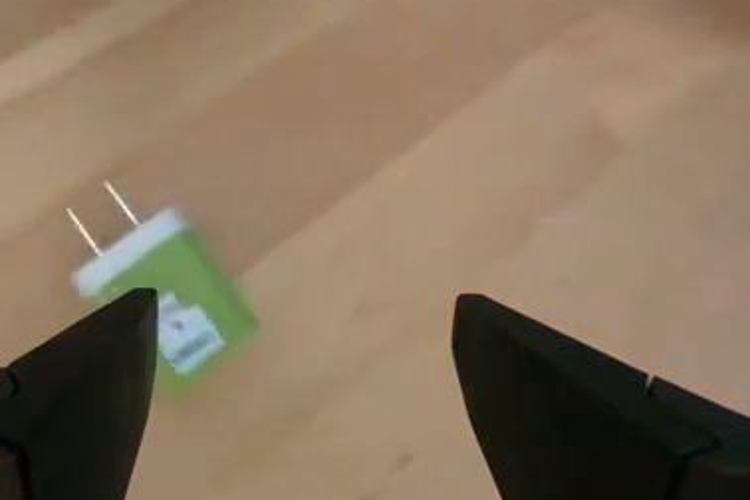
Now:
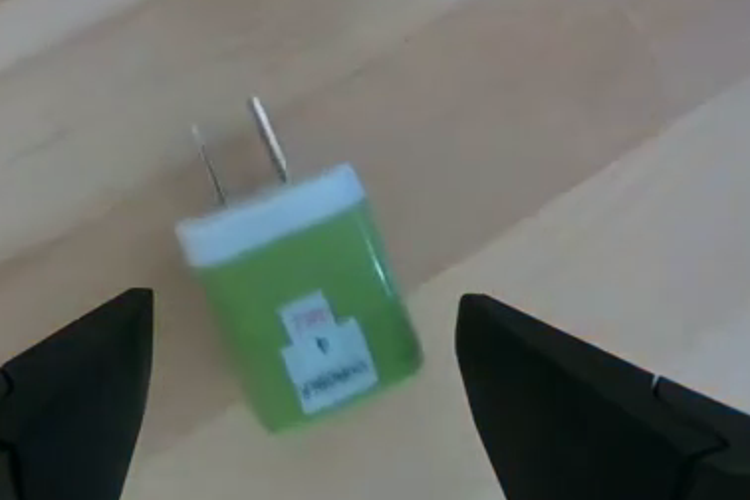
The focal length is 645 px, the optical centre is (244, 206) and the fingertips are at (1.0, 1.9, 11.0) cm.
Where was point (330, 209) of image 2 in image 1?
[165, 236]
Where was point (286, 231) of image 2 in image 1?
[139, 256]
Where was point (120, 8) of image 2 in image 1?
[20, 96]
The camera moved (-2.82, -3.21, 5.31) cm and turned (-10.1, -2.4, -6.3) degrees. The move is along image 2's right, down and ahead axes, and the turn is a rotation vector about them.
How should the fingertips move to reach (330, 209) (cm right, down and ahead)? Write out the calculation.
Same point in image 1: (165, 236)
Lens distortion: small
Without the rotation = (165, 236) rotated by (10.1, 2.4, 6.3) degrees = (195, 115)
Shift in x = 195 − 330 = -135 px
Pixels from centre = 195 − 244 = -49 px
Depth = (focal length × move right − pixels from centre × move ahead) ÷ shift = (645 × (-2.82) − (-49) × 5.31) ÷ (-135) = (-1818.9 − (-260.19)) ÷ (-135) = -1558.71 ÷ (-135) = 11.5 cm
Right of the camera = (x − centre x) × depth ÷ focal length = (330 − 244) × 11.5 ÷ 645 = 1.5 cm
Down from the camera = (y − centre y) × depth ÷ focal length = (209 − 206) × 11.5 ÷ 645 = 0.1 cm
Offset = (right, down, depth) − fingertips = (1.5, 0.1, 11.5) − (1.0, 1.9, 11.0) = (0.5, -1.8, 0.5) cm
Would closing now pinch that exact spot? maybe
